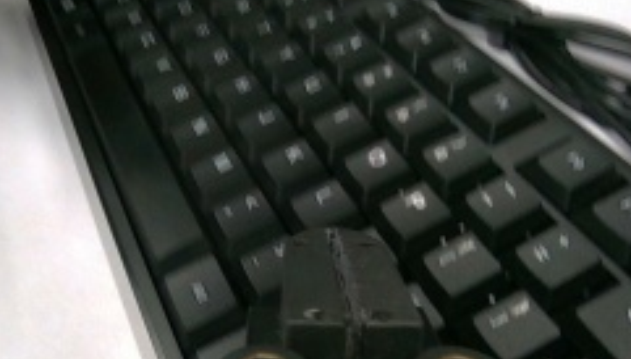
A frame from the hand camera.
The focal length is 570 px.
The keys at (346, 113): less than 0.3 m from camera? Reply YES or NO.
YES.
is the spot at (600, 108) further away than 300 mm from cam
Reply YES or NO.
NO.
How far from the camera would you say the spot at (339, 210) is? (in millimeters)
About 151 mm.
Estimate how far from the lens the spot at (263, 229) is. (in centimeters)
About 15.1 cm.
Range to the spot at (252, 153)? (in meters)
About 0.171 m.
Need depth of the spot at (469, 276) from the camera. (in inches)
About 5.3 in.
